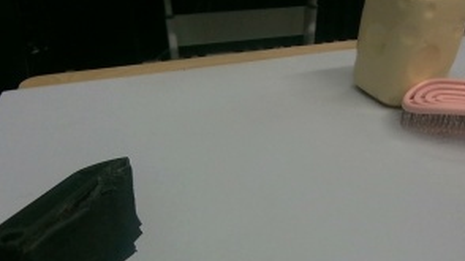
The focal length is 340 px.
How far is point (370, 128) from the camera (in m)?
0.331
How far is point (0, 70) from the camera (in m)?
1.110
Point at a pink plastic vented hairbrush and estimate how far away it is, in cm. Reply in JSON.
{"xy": [464, 108], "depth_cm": 29.7}
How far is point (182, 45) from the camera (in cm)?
172.3
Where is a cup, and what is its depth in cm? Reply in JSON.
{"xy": [415, 16], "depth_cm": 30.8}
